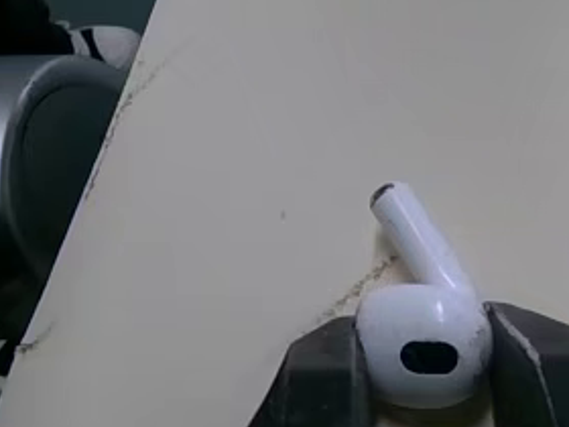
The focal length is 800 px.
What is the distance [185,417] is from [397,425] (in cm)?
2.9

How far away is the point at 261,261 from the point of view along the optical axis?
109mm

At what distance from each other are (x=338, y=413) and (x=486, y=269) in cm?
3.9

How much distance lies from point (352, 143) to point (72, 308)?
4.6 centimetres

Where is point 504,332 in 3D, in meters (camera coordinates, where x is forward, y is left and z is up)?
(0.088, -0.025, -0.014)

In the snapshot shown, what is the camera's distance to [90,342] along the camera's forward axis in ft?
0.343

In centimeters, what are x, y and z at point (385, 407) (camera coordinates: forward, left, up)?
(10.2, -1.3, -2.5)

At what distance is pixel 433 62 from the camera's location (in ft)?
0.412

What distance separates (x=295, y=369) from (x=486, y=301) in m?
0.037

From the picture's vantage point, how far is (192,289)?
10.8cm

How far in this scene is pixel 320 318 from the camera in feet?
0.335

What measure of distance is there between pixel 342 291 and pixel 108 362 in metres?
0.031

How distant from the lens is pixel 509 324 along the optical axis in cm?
8.8

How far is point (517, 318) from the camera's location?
92mm

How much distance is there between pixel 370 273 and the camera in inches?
4.12

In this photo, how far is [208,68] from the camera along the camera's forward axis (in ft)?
0.431

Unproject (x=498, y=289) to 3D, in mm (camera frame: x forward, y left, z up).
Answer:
(101, -28, -10)
